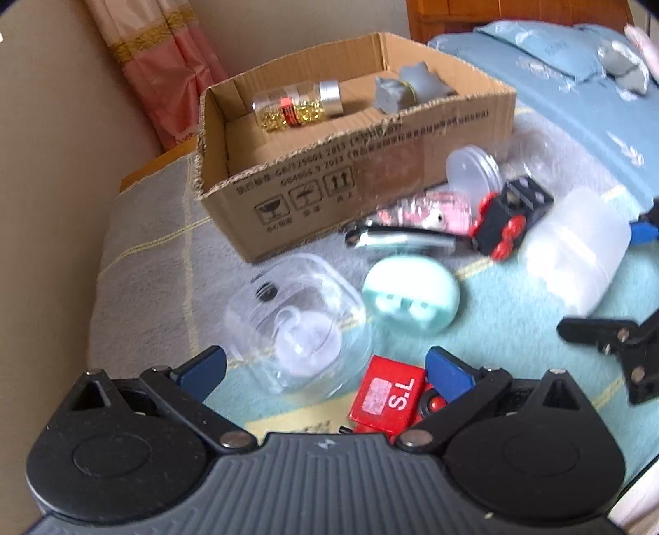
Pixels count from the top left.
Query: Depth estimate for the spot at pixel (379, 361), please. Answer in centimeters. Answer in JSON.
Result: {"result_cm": 15.1}
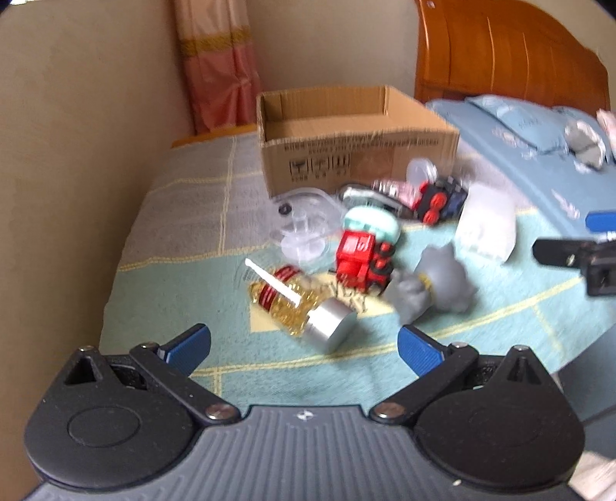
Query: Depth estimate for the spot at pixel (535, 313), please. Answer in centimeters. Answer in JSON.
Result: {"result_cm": 21.0}
